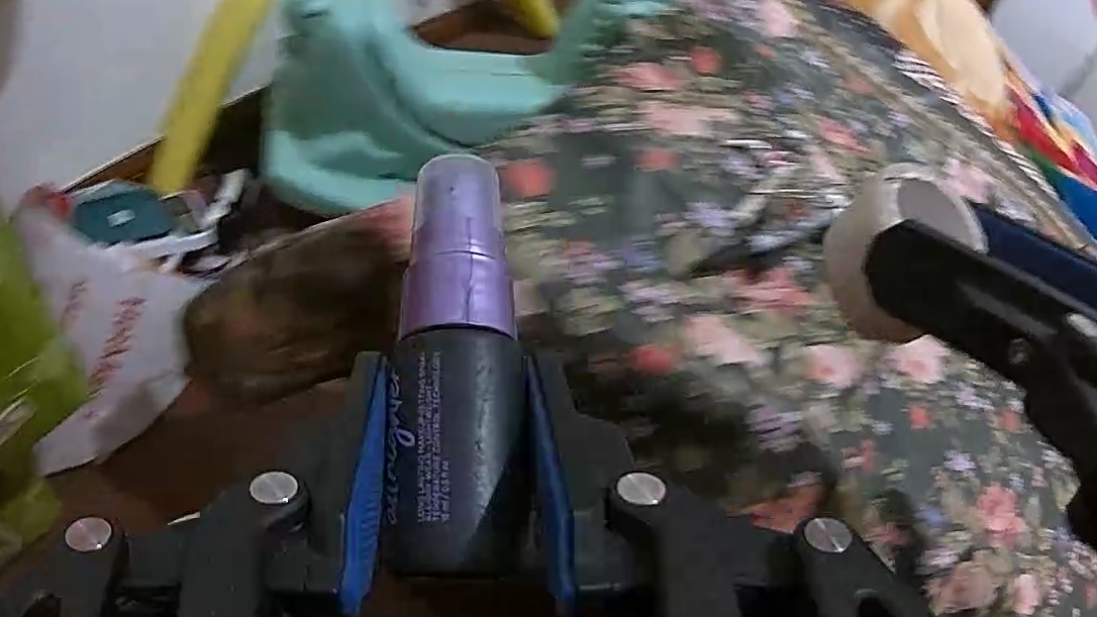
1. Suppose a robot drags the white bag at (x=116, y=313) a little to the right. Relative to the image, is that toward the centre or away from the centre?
toward the centre
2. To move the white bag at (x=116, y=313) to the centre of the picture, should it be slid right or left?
right
